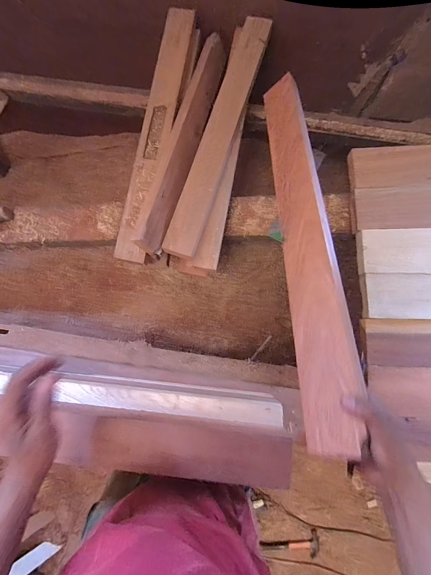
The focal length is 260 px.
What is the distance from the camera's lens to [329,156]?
84.5 cm

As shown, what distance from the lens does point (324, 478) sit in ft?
4.081

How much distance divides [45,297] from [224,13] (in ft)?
3.939

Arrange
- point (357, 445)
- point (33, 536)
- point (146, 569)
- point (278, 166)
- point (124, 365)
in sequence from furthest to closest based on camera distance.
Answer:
point (33, 536) > point (124, 365) > point (278, 166) > point (357, 445) > point (146, 569)

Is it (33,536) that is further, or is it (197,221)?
(33,536)

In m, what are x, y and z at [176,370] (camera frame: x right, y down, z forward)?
(-0.105, 0.226, 0.717)

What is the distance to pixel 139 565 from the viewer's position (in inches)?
9.93

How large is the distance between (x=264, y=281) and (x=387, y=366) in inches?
19.44

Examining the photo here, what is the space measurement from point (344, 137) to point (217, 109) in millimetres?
403

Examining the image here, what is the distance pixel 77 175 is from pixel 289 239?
1.240 meters

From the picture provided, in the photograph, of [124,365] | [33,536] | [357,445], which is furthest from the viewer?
[33,536]

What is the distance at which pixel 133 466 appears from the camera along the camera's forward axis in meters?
0.415

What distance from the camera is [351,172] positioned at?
678mm

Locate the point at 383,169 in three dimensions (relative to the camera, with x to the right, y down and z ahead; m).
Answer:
(0.417, -0.294, 0.656)

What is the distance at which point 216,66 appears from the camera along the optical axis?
0.785 metres

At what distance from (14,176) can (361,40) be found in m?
1.635

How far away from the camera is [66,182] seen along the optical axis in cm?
127.1

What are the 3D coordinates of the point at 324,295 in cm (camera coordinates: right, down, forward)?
(15.9, 1.2, 38.5)

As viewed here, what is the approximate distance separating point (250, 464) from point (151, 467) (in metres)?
0.157

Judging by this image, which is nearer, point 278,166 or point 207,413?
point 207,413

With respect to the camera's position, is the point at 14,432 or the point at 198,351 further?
the point at 198,351

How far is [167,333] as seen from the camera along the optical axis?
918 mm

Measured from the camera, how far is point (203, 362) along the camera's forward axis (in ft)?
2.458
